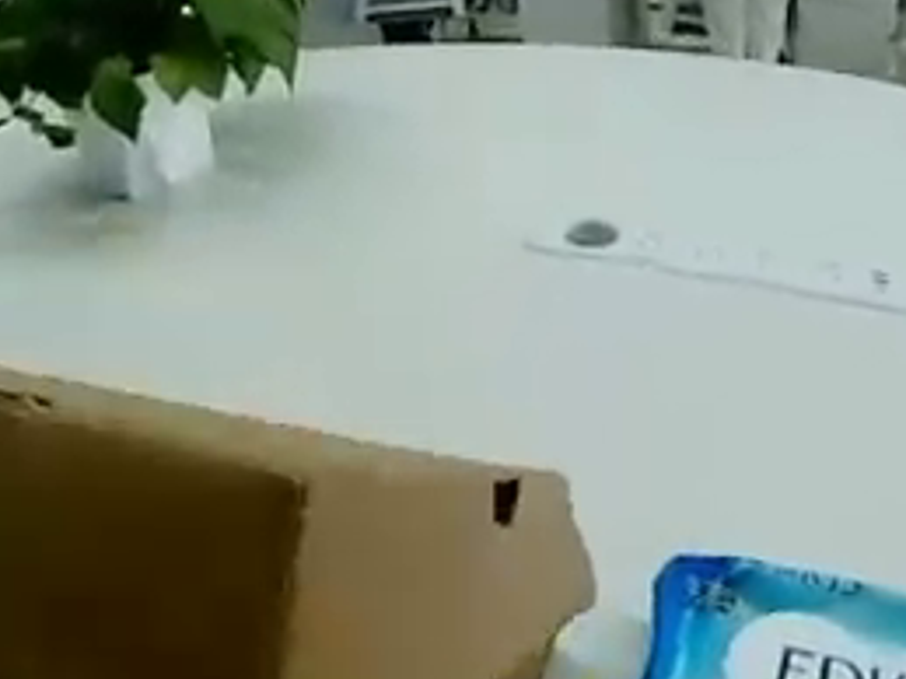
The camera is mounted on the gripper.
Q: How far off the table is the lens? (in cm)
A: 24.6
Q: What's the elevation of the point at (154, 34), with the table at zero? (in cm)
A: 16.9
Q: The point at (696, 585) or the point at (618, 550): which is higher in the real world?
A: point at (696, 585)
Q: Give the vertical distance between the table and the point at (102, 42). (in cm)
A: 17.7
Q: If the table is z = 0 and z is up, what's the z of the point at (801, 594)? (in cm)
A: 4.0
